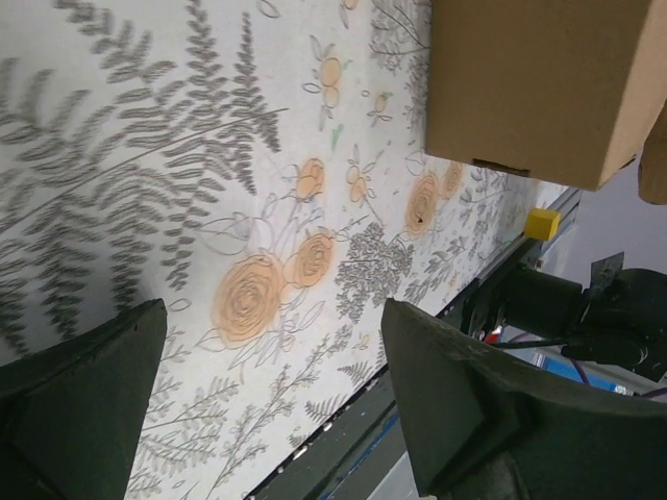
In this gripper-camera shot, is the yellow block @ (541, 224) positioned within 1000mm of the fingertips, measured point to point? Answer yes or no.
Yes
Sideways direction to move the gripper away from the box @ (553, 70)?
Left
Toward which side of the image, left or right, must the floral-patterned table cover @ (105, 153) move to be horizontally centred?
Right
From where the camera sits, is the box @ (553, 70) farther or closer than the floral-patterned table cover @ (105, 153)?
Farther
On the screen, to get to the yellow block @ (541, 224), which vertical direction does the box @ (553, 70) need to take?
Down
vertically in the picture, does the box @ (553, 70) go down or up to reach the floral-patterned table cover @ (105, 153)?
Down
